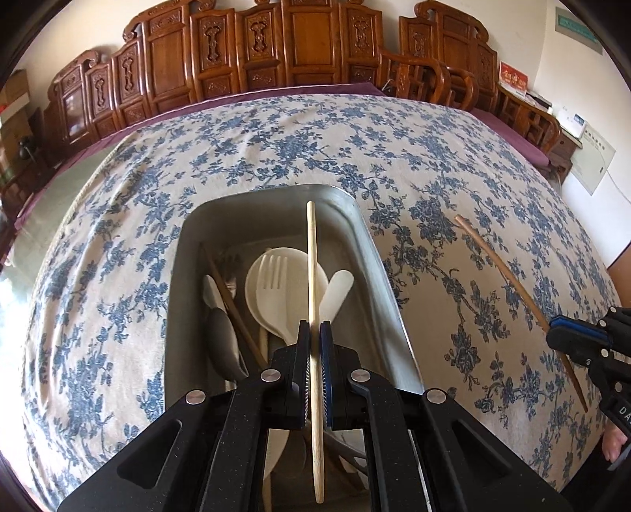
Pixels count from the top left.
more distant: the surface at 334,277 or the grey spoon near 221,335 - the surface at 334,277
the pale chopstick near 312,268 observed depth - 14.2cm
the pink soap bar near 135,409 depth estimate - no pink soap bar in this image
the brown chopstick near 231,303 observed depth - 15.6cm
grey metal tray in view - yes
